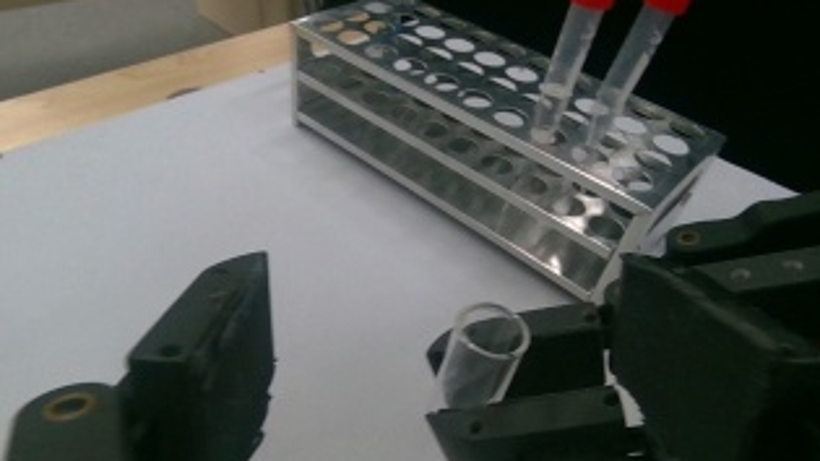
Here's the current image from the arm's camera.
The real-world width of the metal rack at column 415, row 84 is close to 11.4 cm.
Along the camera's viewing axis, the metal rack at column 415, row 84 is 31.1 cm out.
